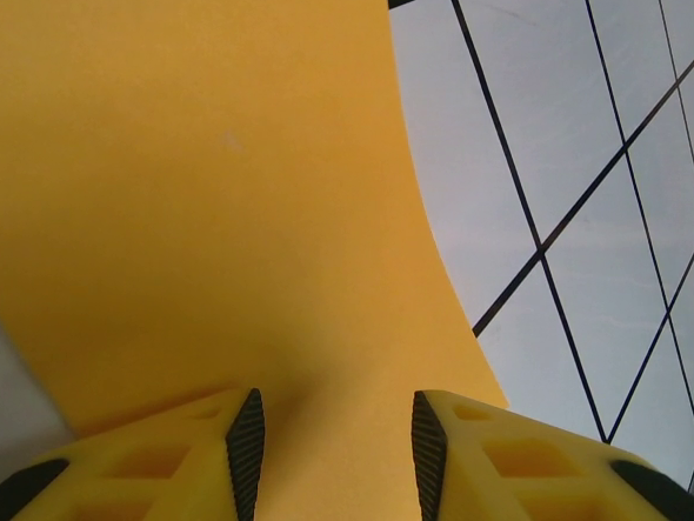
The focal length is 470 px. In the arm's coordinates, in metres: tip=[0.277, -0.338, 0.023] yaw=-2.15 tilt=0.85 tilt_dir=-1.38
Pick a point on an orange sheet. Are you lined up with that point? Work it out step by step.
Orange sheet: pixel (189, 214)
Spot straight below the gripper: (300, 398)
Offset right in the image ≈ -0.027 m
Offset up in the image ≈ 0.039 m
Image right, in the arm's axes = (cos(yaw), sin(yaw)) = (cos(-2.15), sin(-2.15)) = (-0.547, -0.837)
Image up, in the arm's axes = (-sin(yaw), cos(yaw)) = (0.837, -0.547)
Move = offset right × image right + offset up × image up = -0.027 × (-0.547, -0.837) + 0.039 × (0.837, -0.547) = (0.047, 0.001) m
Target = tip + move = (0.277, -0.338) + (0.047, 0.001) = (0.324, -0.337) m
Distance to move = √(0.047² + 0.001²) = 0.047 m
Lined up (within 0.02 m)? 0.047 ≥ 0.02, so no
